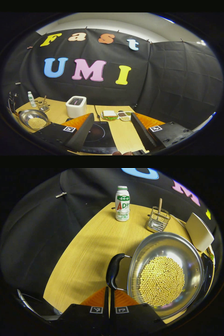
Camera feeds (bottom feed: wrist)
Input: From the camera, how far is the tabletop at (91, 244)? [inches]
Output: 9.3 in.
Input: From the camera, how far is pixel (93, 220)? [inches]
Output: 12.5 in.
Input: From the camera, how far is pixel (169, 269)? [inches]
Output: 7.0 in.
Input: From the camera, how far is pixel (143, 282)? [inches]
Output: 6.6 in.
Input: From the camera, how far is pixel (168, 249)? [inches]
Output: 7.8 in.
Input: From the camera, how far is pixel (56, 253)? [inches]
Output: 19.9 in.
